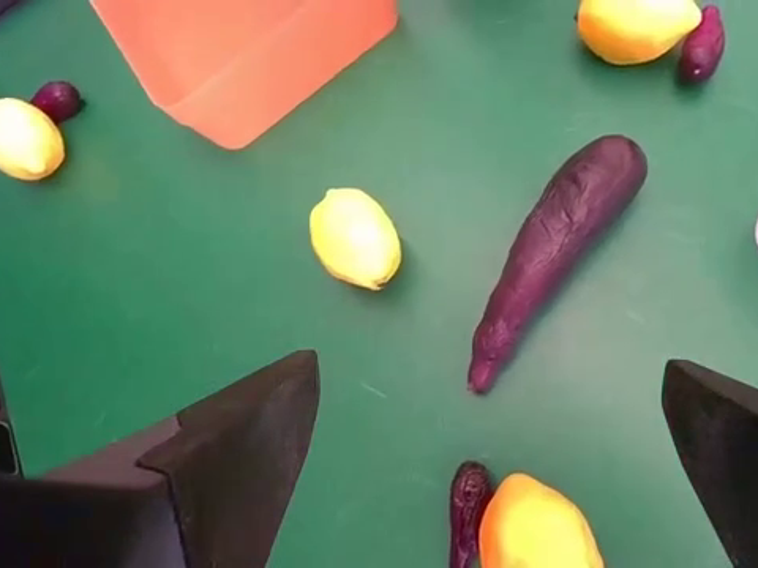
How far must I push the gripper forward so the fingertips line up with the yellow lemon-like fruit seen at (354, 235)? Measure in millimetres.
Roughly 190 mm
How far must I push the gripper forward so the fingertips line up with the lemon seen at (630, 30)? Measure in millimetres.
Roughly 242 mm
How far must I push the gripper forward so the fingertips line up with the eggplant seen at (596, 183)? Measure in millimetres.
Roughly 182 mm
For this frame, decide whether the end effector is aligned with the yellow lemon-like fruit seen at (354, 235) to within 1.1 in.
No
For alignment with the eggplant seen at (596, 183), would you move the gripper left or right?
Right
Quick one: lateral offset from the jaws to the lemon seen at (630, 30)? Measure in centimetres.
9.7 cm right
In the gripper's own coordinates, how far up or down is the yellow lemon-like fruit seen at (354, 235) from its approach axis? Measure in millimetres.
20 mm down
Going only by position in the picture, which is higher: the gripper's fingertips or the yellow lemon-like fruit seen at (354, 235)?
The yellow lemon-like fruit seen at (354, 235)
